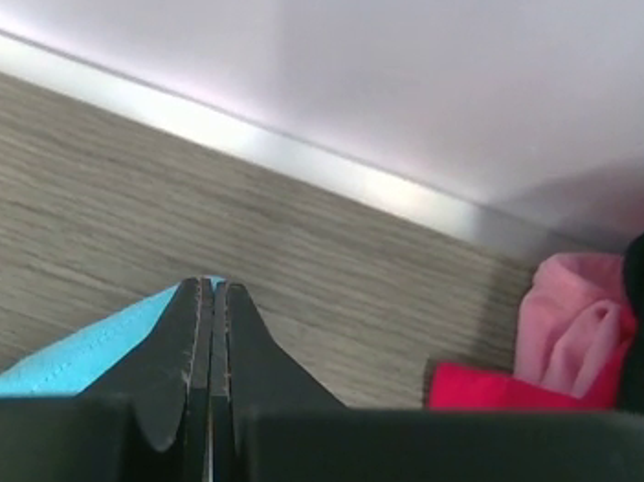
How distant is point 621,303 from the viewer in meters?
0.232

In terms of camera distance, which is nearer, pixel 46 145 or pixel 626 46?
pixel 626 46

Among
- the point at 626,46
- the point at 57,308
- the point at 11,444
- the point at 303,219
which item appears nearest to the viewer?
the point at 11,444

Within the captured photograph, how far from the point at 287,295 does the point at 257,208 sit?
32mm

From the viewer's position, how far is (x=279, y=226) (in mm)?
247

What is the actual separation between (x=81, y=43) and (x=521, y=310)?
174mm

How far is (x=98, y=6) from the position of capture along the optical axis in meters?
0.202

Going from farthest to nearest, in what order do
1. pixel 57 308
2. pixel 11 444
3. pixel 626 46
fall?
pixel 57 308, pixel 626 46, pixel 11 444

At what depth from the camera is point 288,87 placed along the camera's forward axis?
0.711 feet

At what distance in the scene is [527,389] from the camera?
230mm

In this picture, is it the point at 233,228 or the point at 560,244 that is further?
the point at 560,244

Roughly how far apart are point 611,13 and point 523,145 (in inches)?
2.66

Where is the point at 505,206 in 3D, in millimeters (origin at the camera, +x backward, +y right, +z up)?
(-258, 62, 12)

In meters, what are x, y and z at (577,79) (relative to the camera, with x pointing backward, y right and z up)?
(-0.172, 0.058, 0.037)

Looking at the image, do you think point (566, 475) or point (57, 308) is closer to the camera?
point (566, 475)

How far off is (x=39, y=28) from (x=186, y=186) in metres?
0.072

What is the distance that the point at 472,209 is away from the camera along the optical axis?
0.261 m

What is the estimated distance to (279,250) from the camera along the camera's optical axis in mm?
245

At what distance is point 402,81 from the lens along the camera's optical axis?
19.4cm

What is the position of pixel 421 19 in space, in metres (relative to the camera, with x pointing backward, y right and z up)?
(-0.165, 0.022, 0.050)

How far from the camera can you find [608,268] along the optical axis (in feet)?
0.816

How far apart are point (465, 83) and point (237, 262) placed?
9.7 centimetres
